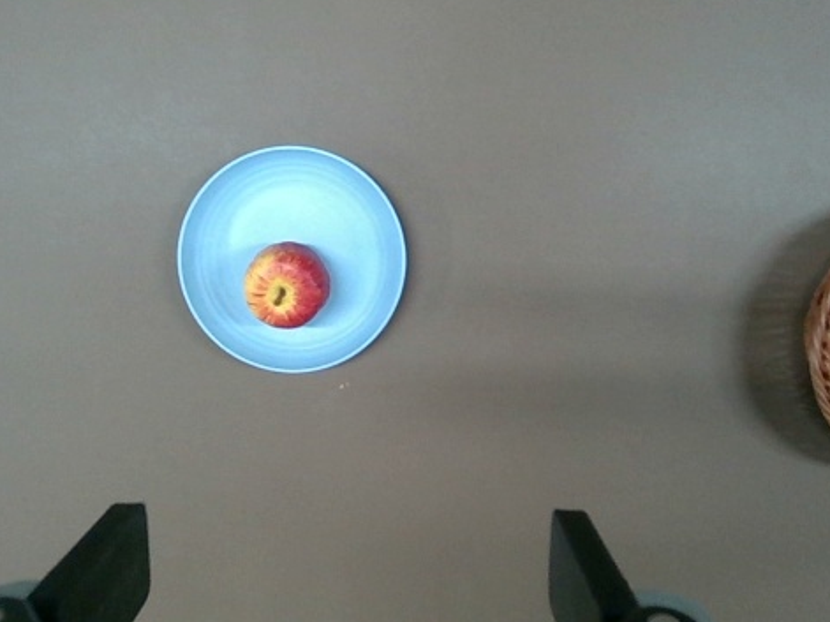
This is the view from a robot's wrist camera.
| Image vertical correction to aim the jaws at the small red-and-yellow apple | Up |
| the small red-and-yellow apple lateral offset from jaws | 8 centimeters to the left |
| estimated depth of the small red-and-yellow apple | 56 centimeters |
